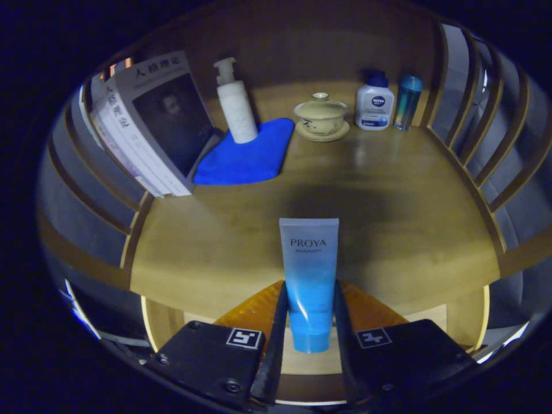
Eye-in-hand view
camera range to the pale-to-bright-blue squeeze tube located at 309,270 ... 0.111 meters
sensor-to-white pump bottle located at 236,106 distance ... 0.245 meters
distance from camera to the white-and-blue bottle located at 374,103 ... 0.218 meters
